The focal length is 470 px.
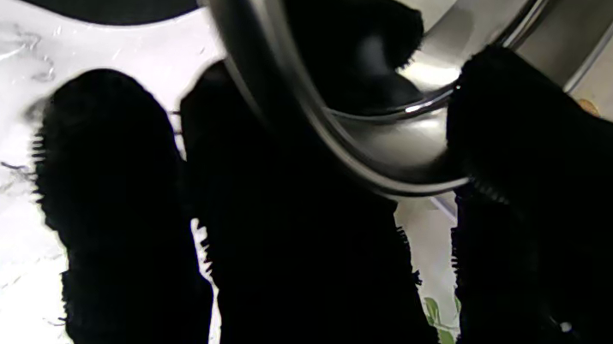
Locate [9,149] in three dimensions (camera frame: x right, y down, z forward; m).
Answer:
(-0.116, -0.010, 0.210)

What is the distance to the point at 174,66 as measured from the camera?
230mm

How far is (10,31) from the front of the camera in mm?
176

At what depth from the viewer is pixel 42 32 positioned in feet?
0.598

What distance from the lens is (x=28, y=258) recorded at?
26.1 centimetres

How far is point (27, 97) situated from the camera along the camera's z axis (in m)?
0.198

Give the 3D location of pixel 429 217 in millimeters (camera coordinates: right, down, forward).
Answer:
(191, 71, 707)

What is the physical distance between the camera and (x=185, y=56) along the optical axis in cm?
23.0

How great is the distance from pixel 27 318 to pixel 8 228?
0.079m

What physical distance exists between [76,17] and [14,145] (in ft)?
0.355

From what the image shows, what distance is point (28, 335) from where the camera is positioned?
30.8 cm

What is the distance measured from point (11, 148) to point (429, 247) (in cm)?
59.0

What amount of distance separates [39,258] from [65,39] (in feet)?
0.424

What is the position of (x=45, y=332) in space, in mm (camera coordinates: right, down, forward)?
(-150, 93, 315)

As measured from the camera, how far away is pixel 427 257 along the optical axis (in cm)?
70.1

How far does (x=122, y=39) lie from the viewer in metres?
0.203
